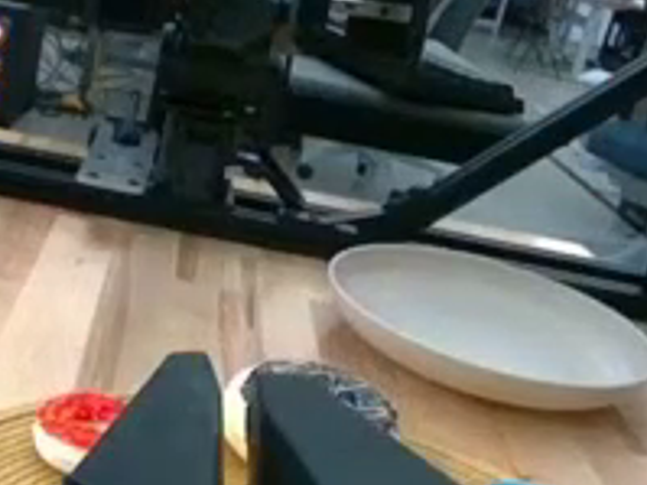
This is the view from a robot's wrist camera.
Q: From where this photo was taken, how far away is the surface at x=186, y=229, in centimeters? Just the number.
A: 72.5
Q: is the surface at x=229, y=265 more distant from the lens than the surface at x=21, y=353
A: Yes.
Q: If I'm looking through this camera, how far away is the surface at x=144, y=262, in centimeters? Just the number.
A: 63.5
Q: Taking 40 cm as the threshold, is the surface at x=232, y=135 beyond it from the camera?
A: Yes.
